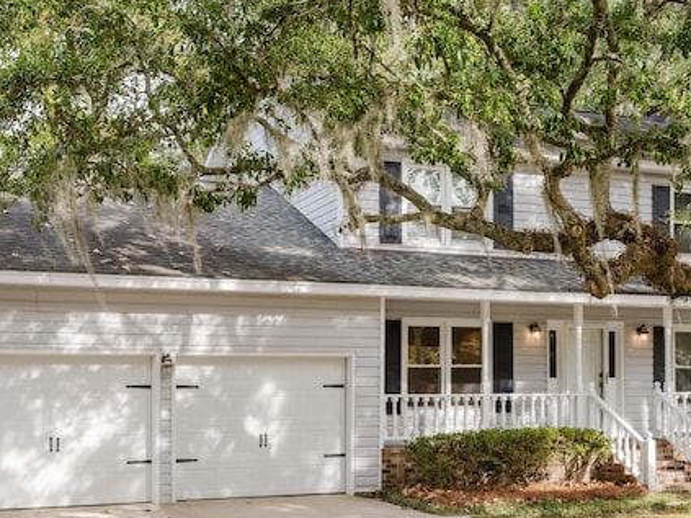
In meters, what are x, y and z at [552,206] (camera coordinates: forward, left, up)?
(11.85, -2.40, 0.60)

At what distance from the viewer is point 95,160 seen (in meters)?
12.5

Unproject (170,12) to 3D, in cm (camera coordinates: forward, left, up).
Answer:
(1119, 189, 266)

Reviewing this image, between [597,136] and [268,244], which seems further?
[268,244]

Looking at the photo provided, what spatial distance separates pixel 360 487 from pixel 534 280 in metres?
4.18

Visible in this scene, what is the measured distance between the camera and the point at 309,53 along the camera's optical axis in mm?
11662

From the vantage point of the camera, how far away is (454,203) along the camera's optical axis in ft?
52.1

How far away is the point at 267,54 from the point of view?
432 inches

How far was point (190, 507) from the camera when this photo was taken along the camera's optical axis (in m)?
12.4

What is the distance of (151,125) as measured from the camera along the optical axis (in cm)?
1257

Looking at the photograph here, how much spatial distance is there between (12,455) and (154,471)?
5.58 feet

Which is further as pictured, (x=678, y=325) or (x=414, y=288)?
(x=678, y=325)

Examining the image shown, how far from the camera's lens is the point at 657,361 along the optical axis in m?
16.7

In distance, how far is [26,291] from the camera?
12081 mm

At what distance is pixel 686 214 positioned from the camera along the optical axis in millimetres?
16560

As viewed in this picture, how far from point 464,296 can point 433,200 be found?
2306 mm

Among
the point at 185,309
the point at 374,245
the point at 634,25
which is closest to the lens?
the point at 634,25

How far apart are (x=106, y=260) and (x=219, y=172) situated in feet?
5.84

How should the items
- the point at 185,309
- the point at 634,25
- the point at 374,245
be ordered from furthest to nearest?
the point at 374,245 > the point at 185,309 > the point at 634,25

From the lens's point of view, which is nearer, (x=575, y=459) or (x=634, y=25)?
(x=634, y=25)

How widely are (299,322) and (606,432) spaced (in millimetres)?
4796

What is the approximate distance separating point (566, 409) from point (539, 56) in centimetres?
581

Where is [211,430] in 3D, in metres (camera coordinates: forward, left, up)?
(13.12, 1.71, -2.19)
